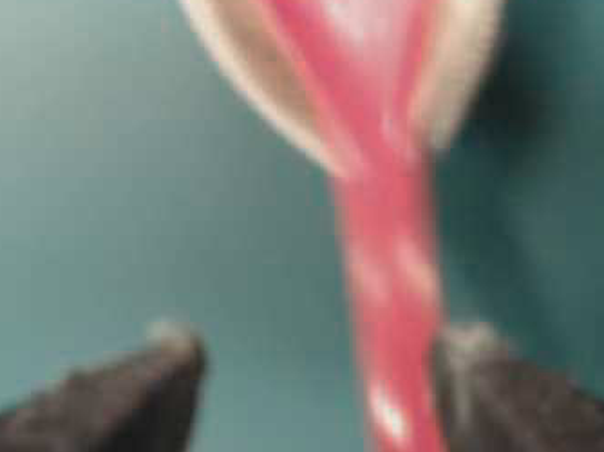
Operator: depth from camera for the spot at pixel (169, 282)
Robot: 24.9 cm.
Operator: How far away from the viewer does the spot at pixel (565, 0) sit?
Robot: 23.9 cm.
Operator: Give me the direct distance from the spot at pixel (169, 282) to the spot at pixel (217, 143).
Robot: 3.1 cm.
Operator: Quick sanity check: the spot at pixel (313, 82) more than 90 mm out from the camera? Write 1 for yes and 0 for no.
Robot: 1
